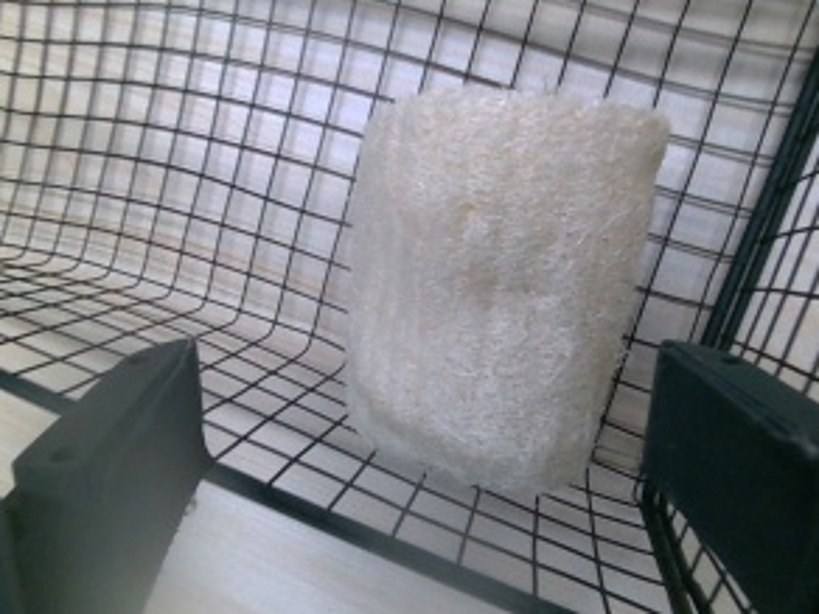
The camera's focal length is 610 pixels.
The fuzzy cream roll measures 59mm across.
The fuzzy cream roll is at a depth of 112mm.
